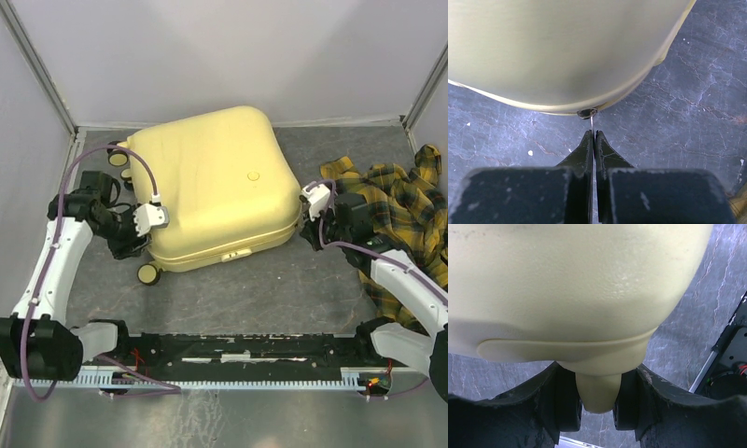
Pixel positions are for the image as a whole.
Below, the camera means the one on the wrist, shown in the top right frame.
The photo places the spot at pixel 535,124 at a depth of 254 millimeters.
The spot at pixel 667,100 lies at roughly 252 millimeters from the camera.
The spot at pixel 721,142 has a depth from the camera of 247 millimeters.
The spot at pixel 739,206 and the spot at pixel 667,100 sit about 157 millimeters from each other.
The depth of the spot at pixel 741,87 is 250 millimeters.
